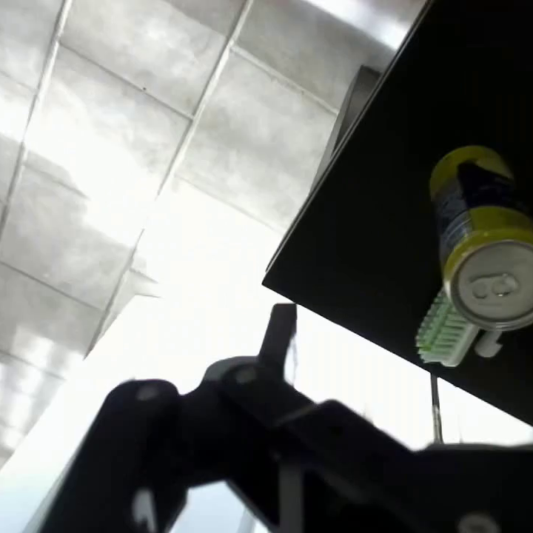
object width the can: 5 centimeters
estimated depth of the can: 27 centimeters
